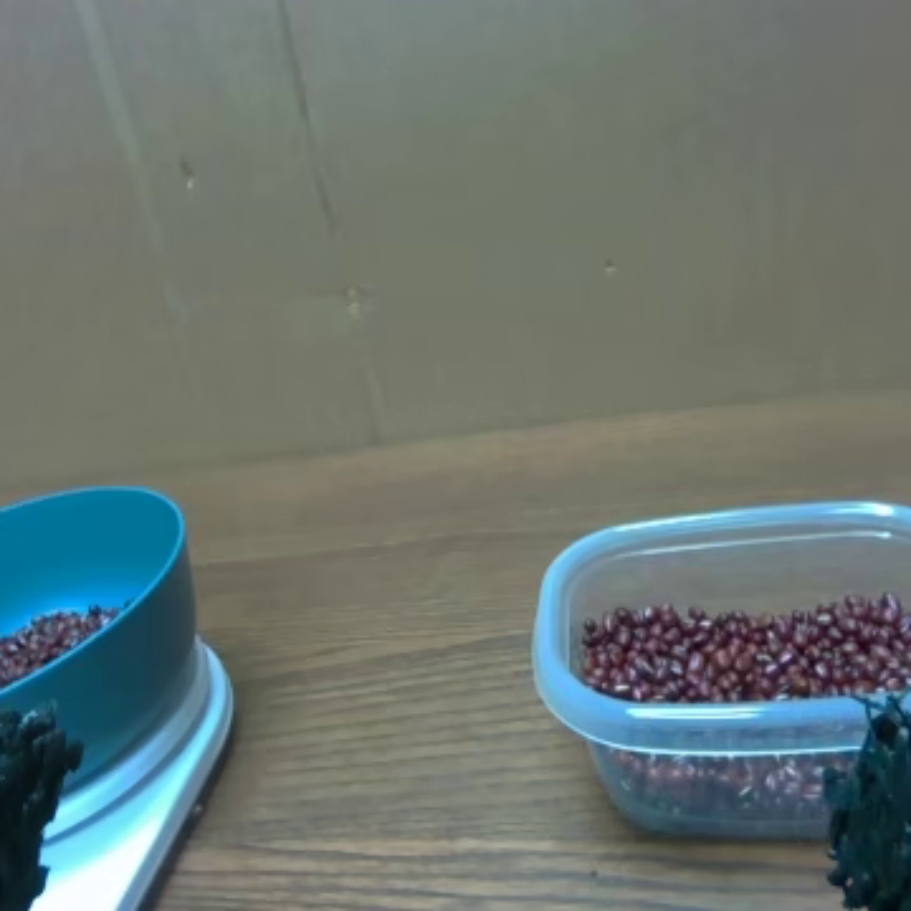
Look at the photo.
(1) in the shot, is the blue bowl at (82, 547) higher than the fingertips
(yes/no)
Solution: Yes.
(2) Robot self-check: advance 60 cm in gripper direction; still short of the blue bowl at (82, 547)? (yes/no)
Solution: No.
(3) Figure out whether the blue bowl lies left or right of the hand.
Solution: left
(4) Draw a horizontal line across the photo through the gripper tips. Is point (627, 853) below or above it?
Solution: Below.
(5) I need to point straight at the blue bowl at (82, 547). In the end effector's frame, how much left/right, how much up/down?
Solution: Left: 19.1 cm; down: 14.2 cm.
